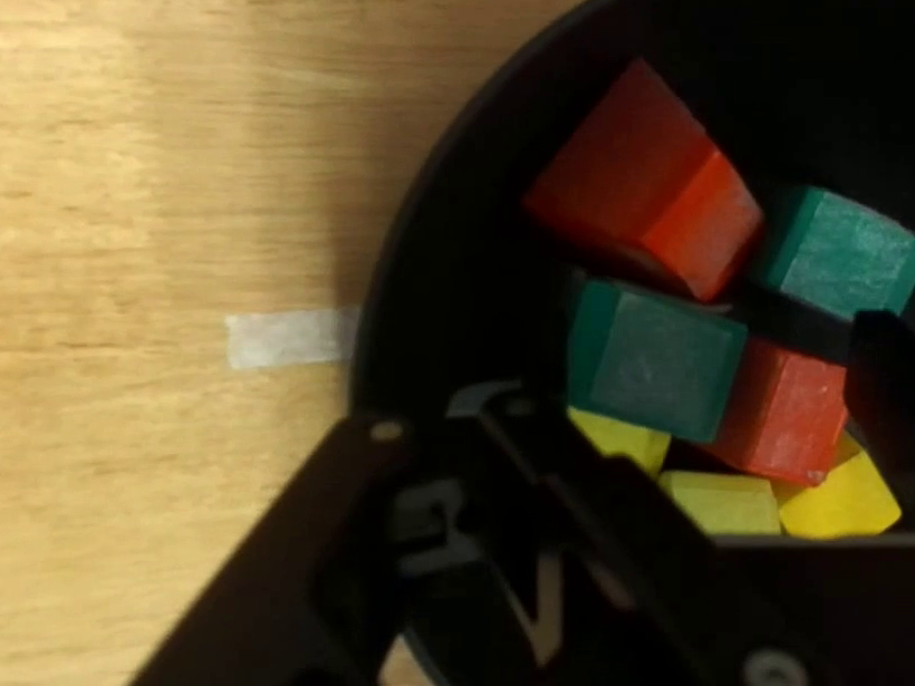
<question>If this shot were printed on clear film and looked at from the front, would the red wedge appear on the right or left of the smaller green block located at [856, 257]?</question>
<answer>Left.</answer>
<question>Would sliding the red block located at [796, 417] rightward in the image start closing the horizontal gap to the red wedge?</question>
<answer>No.</answer>
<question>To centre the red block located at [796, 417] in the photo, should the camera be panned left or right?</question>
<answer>Right.</answer>
